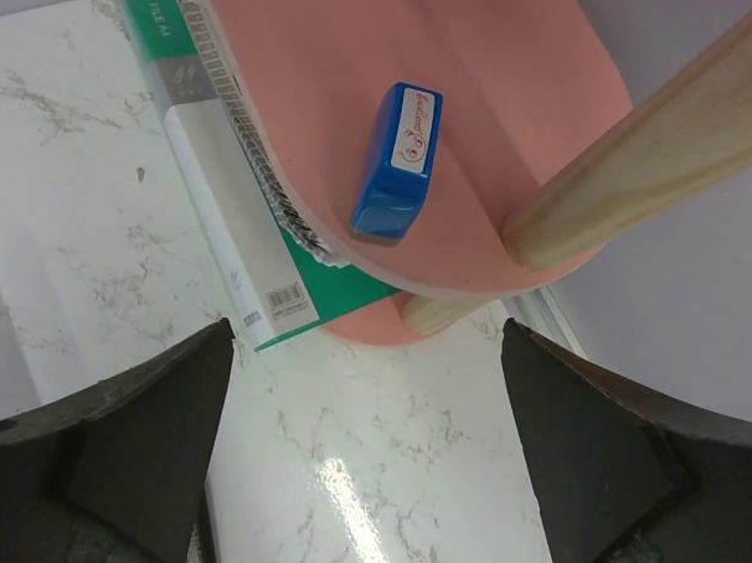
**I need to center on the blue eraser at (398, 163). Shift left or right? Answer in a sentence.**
Compared with the jaws, the blue eraser at (398, 163) is off to the right.

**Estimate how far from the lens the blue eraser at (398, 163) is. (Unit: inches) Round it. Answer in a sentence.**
The range from the camera to the blue eraser at (398, 163) is 6 inches.

